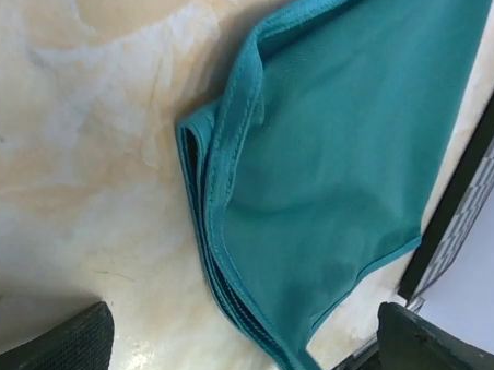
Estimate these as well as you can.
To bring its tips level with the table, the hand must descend 3.5 cm.
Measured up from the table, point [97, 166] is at 0.0 cm.
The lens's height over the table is 9.3 cm.
